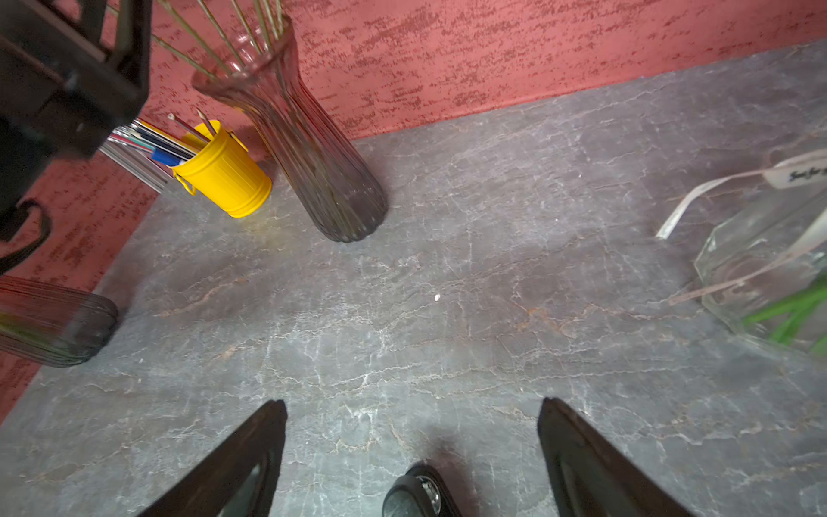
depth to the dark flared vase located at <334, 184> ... 31.8 centimetres
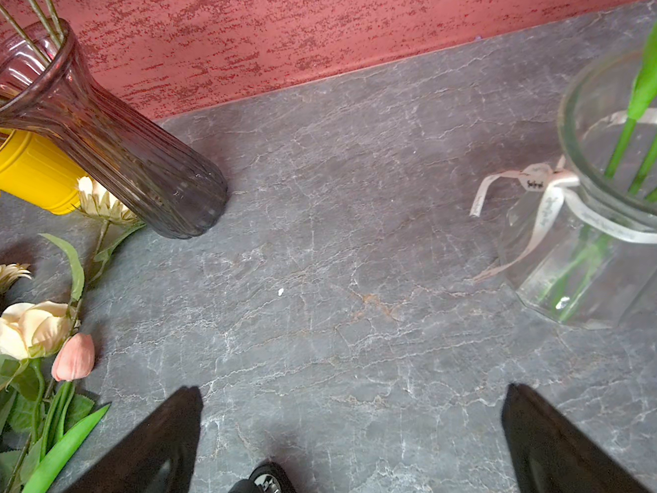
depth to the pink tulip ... 35.1 centimetres
